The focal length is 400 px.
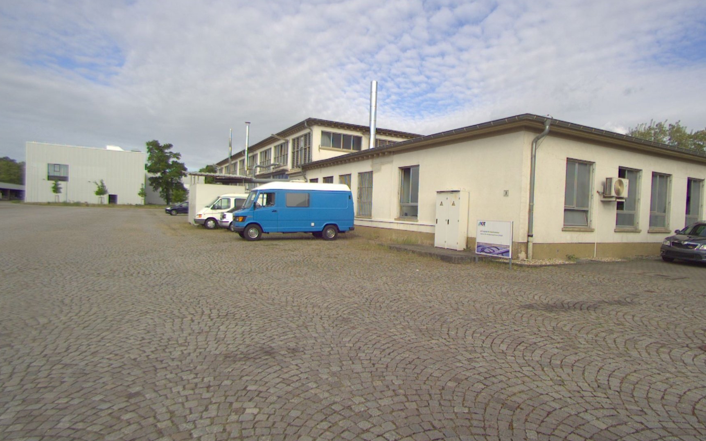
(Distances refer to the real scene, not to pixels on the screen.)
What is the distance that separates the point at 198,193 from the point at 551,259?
841 inches

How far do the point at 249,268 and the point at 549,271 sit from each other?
24.2 ft

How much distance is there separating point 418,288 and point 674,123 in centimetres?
6697

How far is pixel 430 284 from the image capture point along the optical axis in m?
7.89

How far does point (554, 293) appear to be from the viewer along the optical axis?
24.0 feet

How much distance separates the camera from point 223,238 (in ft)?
52.0

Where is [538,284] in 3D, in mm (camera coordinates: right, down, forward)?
(3915, 1290, 8338)

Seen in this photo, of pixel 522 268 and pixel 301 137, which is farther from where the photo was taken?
pixel 301 137

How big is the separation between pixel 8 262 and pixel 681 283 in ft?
48.1

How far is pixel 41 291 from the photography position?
677 cm

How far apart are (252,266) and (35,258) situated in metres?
4.88

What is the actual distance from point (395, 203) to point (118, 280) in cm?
1248

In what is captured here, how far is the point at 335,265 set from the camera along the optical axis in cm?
1009

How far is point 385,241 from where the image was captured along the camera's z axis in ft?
49.3

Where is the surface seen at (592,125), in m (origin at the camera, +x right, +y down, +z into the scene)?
(7.77, -2.98, 12.73)

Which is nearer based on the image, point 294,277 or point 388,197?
point 294,277

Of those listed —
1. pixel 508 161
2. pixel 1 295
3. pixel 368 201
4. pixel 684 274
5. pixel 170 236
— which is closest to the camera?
pixel 1 295

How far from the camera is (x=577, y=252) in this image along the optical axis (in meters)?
13.7

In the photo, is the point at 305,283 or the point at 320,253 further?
the point at 320,253

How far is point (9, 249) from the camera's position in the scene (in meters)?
10.7

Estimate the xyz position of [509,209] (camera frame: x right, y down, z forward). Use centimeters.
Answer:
(492, -34, 1244)

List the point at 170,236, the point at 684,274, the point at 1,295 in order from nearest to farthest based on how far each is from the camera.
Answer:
the point at 1,295
the point at 684,274
the point at 170,236

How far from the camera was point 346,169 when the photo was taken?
22.6m
